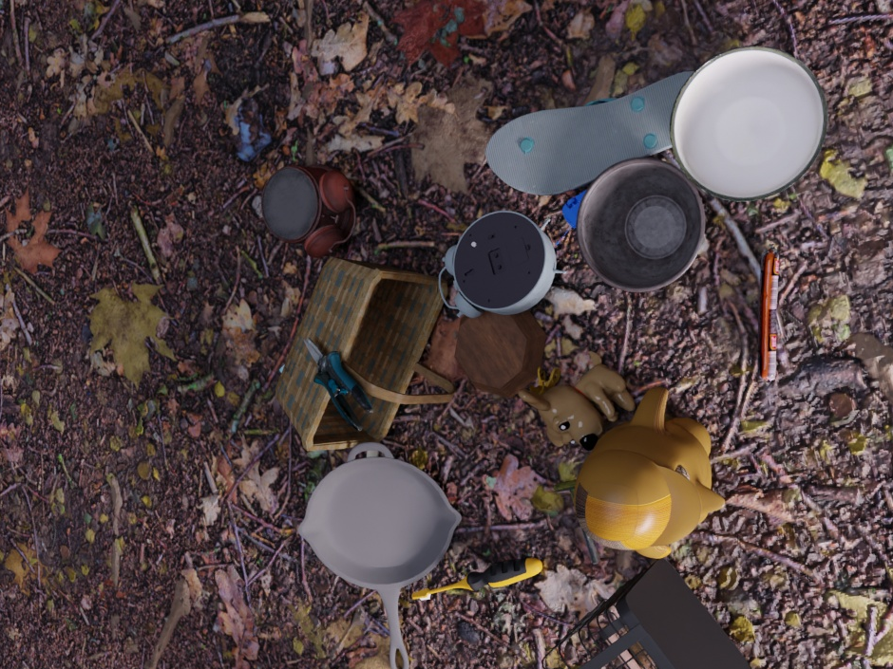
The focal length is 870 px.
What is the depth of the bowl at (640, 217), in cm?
97.3
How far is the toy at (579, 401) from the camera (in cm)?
102.1
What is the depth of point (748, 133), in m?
0.870
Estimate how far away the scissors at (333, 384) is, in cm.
102.3
